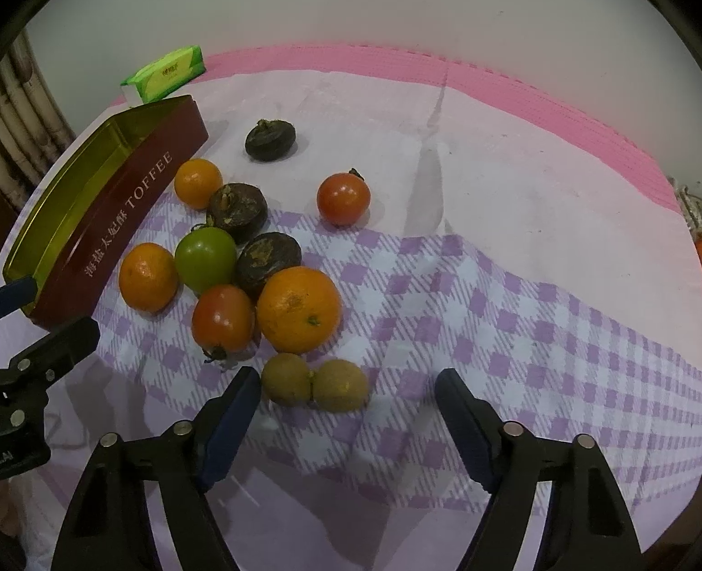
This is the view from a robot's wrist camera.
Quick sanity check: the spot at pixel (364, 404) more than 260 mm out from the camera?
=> No.
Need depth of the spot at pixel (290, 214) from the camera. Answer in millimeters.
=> 175
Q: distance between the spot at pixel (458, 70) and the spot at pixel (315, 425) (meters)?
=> 0.464
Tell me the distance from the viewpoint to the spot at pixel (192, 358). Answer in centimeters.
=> 13.2
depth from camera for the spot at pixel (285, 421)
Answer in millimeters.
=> 120
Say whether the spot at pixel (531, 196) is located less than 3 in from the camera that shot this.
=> No.
